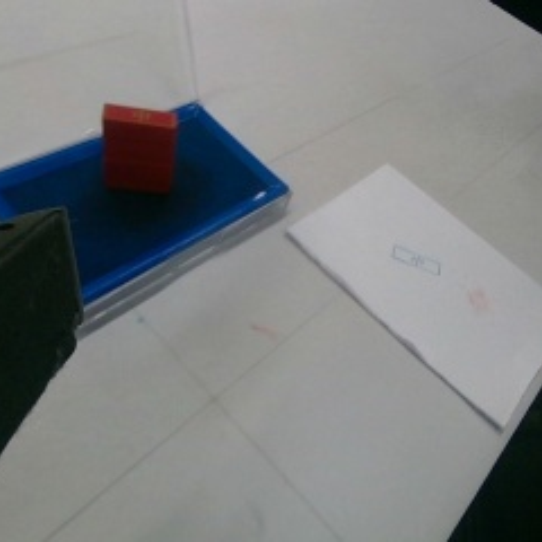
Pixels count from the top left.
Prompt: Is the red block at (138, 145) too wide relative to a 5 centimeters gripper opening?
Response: no

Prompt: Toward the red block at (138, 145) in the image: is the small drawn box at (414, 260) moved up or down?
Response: up

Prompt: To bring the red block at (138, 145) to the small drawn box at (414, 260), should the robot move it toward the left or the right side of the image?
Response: right

